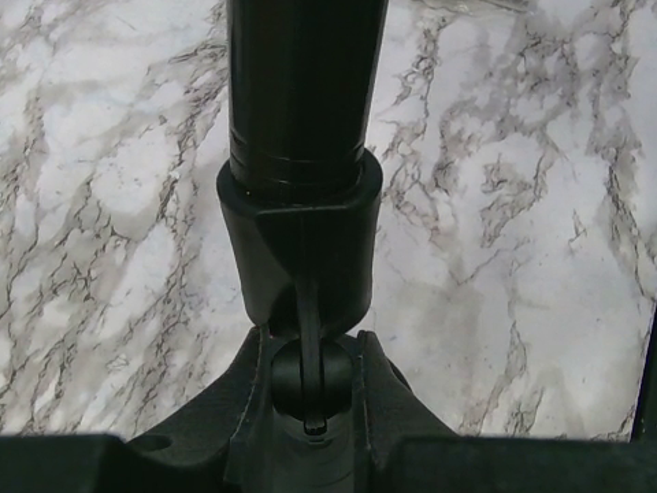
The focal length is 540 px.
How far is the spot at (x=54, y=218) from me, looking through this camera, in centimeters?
The spot at (x=54, y=218) sits about 32 centimeters away.
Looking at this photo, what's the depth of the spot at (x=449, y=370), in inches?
Roughly 12 inches from the viewpoint.
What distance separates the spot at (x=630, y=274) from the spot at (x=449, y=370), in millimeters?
About 142 millimeters.
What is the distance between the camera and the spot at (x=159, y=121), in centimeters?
Depth: 36 centimeters.
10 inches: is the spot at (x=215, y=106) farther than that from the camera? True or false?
true
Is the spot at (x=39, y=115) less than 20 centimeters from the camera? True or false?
false
